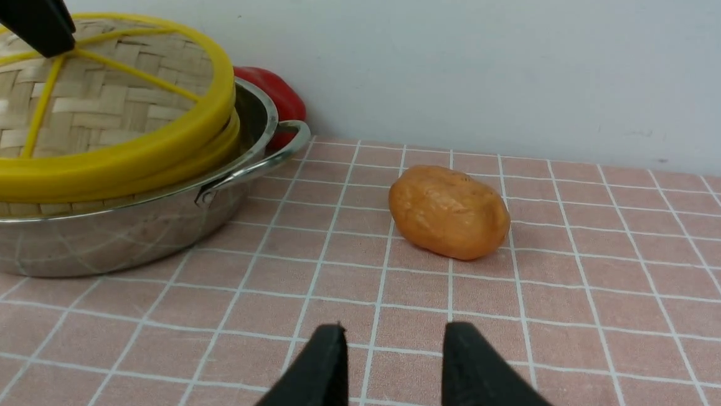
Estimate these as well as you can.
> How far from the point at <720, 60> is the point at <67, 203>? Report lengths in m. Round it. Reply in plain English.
From the point at <67, 203> to the point at <720, 60> it is 0.55 metres.
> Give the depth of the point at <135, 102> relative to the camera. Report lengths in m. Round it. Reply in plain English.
Looking through the camera, the point at <135, 102> is about 0.41 metres away.
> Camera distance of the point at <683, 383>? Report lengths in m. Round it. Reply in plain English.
In this image, the depth of the point at <683, 383> is roughly 0.33 metres.
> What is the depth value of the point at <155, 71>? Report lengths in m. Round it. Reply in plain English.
Along the camera's viewing axis, the point at <155, 71> is 0.43 metres out.
